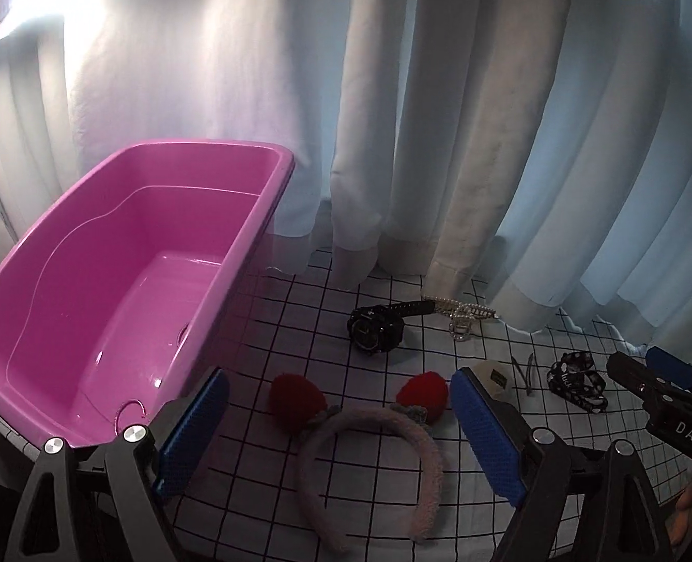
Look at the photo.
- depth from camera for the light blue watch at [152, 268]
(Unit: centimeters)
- I can't spot any light blue watch.
- how far away is point [403, 249] from the camera in this shot
(Unit: centimeters)
- Looks like 44.7 cm.
- Along the viewing direction, how far away is the pink plastic tub at [134, 275] in centimeters?
- It's 38.6 cm away.
- What is the distance between the camera and point [325, 337] in centimeters?
- I'd estimate 39.0 cm.
